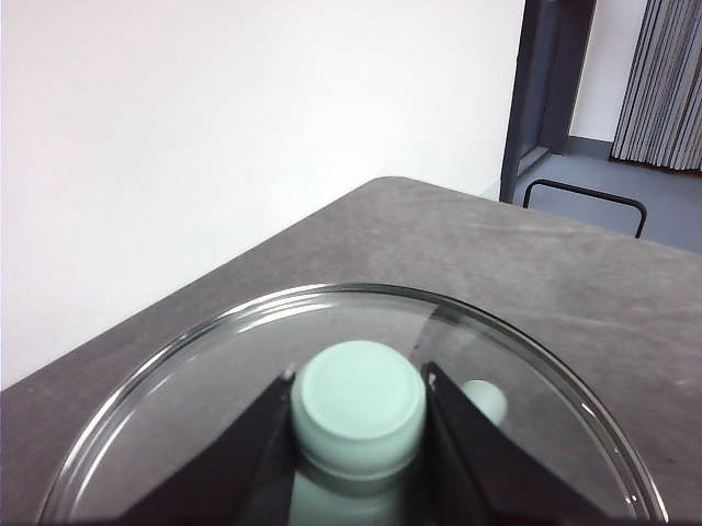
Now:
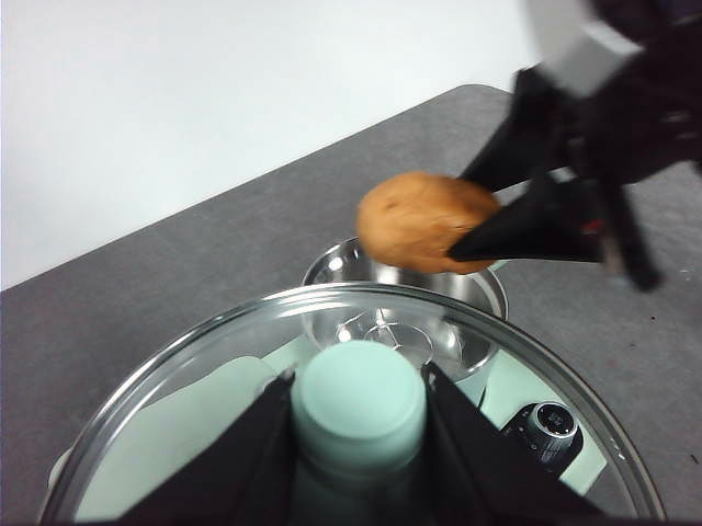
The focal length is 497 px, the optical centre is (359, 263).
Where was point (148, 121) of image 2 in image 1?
out of view
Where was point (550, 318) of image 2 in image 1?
hidden
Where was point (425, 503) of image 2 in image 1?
on the gripper
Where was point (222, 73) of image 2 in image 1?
[59, 194]
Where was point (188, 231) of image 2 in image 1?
[17, 419]
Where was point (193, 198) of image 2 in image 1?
[31, 364]
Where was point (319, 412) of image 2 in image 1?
moved
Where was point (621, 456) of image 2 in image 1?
moved
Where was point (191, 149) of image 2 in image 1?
[19, 299]
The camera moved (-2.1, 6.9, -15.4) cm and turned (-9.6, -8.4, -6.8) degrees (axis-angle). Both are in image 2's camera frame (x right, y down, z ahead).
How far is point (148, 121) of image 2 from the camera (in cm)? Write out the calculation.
In image 1: out of view, so can't triangulate
Estimated depth ≈ 60.2 cm
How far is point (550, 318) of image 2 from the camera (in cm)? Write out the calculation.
In image 1: hidden, so can't triangulate
Estimated depth ≈ 54.8 cm
